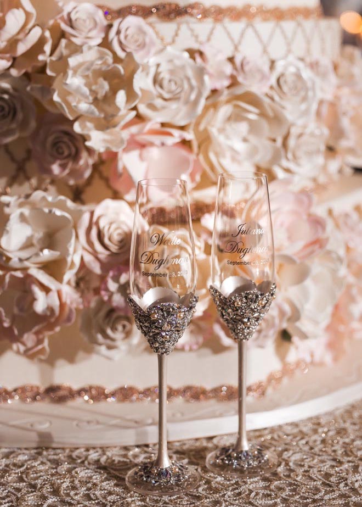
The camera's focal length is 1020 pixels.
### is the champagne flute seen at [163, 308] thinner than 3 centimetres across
No.

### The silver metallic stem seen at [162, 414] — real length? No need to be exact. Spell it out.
Nine centimetres.

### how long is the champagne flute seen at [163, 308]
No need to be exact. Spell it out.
Twenty-five centimetres.

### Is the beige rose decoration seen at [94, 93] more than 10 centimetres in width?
No.

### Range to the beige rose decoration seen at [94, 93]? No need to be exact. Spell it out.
Eighty-eight centimetres.

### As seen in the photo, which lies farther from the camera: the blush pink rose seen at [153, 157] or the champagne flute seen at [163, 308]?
The blush pink rose.

